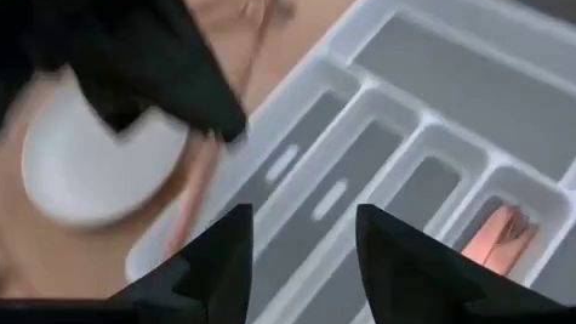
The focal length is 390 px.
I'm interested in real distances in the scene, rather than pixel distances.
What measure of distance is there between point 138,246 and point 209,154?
0.385ft

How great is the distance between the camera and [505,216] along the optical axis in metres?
0.317

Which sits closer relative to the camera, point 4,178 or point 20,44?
point 20,44

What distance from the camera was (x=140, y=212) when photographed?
38.7 centimetres

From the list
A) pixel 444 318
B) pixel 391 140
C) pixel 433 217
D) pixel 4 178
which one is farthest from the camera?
pixel 4 178

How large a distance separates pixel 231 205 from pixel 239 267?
292 millimetres

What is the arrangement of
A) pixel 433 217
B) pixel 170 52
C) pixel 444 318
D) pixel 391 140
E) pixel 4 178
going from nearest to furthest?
pixel 444 318 < pixel 170 52 < pixel 433 217 < pixel 391 140 < pixel 4 178

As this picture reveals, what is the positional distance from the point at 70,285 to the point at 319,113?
0.966ft

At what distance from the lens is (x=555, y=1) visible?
1.354 meters

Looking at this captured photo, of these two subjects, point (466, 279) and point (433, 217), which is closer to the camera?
point (466, 279)

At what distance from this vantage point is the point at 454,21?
1.267ft

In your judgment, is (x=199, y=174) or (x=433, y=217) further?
(x=199, y=174)

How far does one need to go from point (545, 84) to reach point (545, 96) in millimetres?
12

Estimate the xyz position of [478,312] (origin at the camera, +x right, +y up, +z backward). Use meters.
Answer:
(0.027, -0.021, -0.057)

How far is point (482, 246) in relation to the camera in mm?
310

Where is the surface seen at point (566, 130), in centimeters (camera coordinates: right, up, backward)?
(23.8, 2.7, -34.3)

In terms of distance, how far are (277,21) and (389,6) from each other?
12.4cm

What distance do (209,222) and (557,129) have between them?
1.045 feet

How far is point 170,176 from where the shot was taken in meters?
0.388

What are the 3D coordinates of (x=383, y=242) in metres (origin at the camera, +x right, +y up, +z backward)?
(0.021, -0.017, -0.086)

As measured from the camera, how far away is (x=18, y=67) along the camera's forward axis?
16.5 centimetres

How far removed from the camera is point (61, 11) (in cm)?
13.3

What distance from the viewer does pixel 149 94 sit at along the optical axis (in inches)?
6.12
